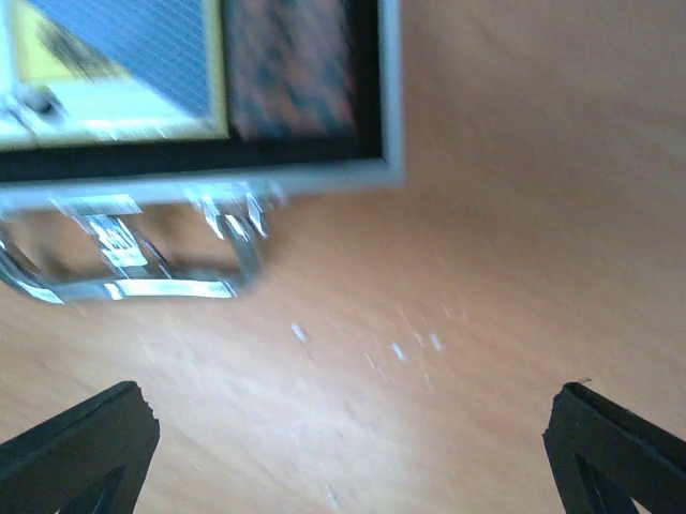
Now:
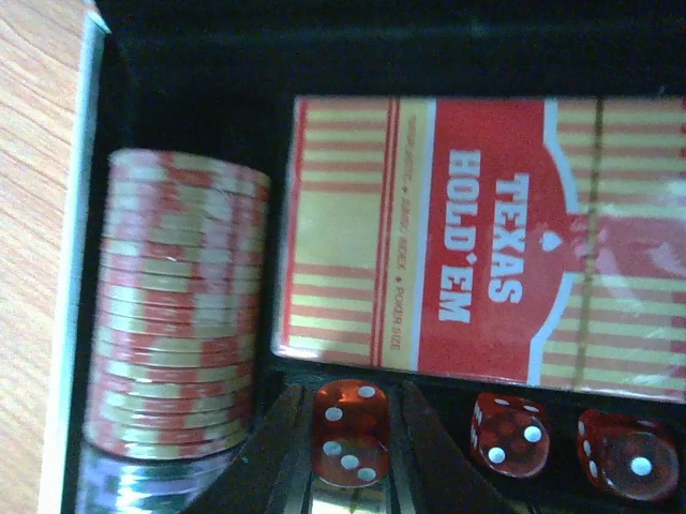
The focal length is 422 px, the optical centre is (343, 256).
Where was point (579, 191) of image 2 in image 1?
out of view
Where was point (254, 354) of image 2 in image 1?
out of view
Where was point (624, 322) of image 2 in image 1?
out of view
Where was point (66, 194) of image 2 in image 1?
out of view
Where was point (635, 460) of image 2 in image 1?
out of view
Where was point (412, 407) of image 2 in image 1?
on the gripper
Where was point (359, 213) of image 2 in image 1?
out of view
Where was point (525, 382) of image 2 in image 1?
out of view
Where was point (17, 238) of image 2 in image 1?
out of view
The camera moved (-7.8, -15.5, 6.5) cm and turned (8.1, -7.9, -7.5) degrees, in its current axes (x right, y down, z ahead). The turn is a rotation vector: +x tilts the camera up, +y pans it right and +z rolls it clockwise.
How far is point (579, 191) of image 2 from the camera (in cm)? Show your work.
Match in image 1: out of view, so can't triangulate
Depth by eye: about 9.1 cm
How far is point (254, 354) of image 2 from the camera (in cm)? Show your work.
Match in image 1: out of view, so can't triangulate
Depth by eye: about 10.7 cm
